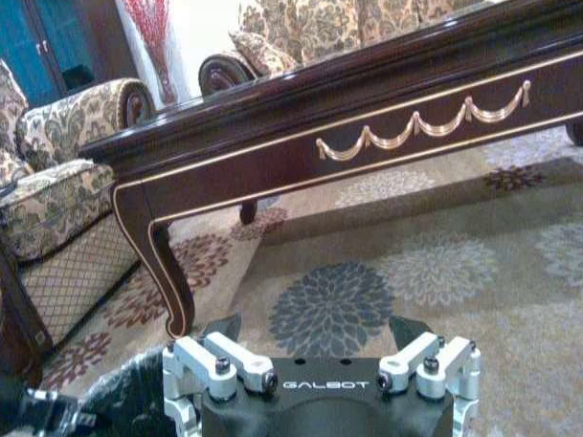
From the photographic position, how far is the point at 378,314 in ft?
2.727

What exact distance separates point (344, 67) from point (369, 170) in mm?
189

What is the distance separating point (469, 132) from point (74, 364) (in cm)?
130.4

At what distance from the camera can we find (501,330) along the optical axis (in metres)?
0.677

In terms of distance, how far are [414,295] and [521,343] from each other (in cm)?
25.9

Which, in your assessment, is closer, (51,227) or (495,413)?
(495,413)

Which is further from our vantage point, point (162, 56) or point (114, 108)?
point (162, 56)

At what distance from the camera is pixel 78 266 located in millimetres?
1206

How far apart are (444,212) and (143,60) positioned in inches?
110.38

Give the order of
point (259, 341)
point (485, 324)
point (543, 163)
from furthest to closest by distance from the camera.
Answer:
point (543, 163)
point (259, 341)
point (485, 324)

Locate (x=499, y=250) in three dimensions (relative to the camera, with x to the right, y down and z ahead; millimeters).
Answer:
(609, 69, 885)

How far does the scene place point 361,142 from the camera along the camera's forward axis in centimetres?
72.1

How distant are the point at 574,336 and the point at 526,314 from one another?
8.7 centimetres

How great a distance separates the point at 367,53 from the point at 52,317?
120.0 cm

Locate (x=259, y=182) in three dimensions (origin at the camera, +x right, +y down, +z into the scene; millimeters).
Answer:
(-79, -70, 798)

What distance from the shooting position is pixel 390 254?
3.392 feet

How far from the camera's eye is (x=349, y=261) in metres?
1.071

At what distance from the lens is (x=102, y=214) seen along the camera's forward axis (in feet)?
4.292

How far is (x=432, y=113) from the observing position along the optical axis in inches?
26.49

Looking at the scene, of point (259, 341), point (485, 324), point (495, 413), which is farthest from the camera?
point (259, 341)

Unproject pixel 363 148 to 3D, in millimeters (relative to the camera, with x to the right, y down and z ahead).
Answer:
(170, -123, 724)

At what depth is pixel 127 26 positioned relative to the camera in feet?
9.205

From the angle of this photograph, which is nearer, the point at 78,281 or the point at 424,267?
the point at 424,267
